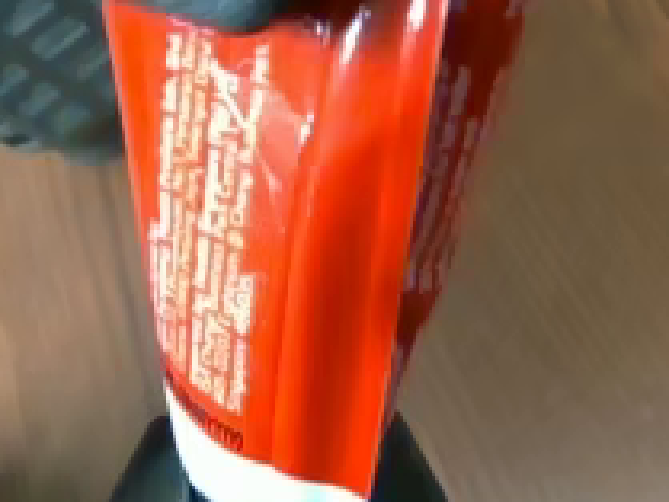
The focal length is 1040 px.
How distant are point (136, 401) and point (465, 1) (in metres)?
0.441

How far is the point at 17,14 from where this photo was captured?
1.430 feet

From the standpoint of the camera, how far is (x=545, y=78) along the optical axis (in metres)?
0.441

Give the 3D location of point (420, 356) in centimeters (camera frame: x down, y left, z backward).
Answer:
(4.0, -3.3, -42.0)

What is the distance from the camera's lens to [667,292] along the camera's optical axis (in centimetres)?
38.1

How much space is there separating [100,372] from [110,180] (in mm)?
107

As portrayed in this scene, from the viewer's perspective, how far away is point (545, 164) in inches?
16.71

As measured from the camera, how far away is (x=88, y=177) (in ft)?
1.822

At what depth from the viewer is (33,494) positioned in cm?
48.7

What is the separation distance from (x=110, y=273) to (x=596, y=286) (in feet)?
0.795

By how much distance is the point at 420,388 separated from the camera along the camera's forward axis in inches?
16.31

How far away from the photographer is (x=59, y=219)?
0.554 m

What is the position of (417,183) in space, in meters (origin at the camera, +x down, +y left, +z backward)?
(-0.004, -0.005, -0.064)

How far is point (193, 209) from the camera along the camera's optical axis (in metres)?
0.070

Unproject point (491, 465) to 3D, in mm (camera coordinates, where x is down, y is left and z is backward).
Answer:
(75, -55, -388)
